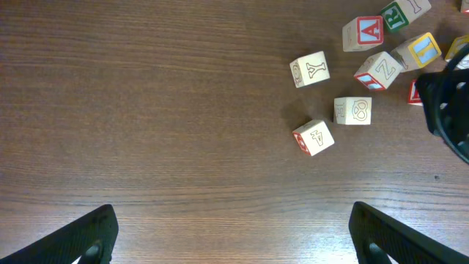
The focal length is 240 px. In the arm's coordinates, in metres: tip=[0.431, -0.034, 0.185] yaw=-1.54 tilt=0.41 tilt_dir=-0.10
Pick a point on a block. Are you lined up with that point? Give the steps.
Block: pixel (313, 136)
Where the gripper would land: (225, 153)
Gap right in the image ≈ 0.096 m
Gap up in the image ≈ 0.022 m
Image right, in the arm's axes = (cos(yaw), sin(yaw)) = (cos(-1.54), sin(-1.54)) = (0.031, -1.000)
Image up, in the arm's axes = (-sin(yaw), cos(yaw)) = (1.000, 0.031)
Move = gap right * image right + gap up * image up = 0.096 * (0.031, -1.000) + 0.022 * (1.000, 0.031) = (0.025, -0.095) m
Target = tip + move = (0.431, -0.034) + (0.025, -0.095) = (0.456, -0.129) m
Length of the move = sqrt(0.025^2 + (-0.095)^2) = 0.098 m
Lined up (within 0.02 m)? 0.098 >= 0.02, so no
